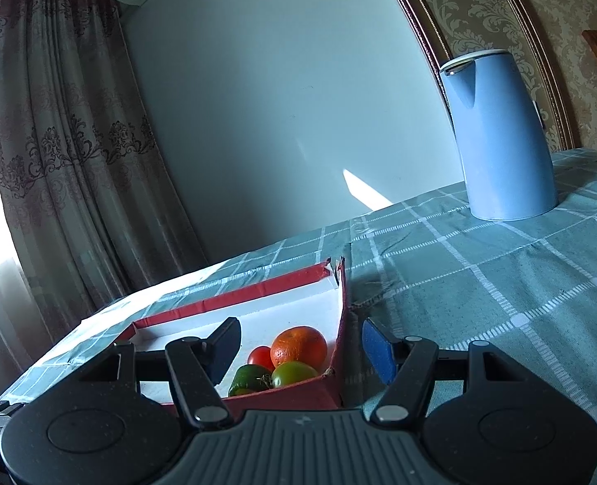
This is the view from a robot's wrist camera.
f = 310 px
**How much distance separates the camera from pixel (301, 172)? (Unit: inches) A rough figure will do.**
roughly 45 inches

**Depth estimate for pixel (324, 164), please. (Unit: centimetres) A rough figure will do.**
roughly 109 centimetres

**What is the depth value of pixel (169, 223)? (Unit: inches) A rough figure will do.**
roughly 53 inches

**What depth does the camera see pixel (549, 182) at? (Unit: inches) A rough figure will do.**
roughly 12 inches

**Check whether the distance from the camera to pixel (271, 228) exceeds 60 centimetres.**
yes

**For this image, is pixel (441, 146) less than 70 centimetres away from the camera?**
no

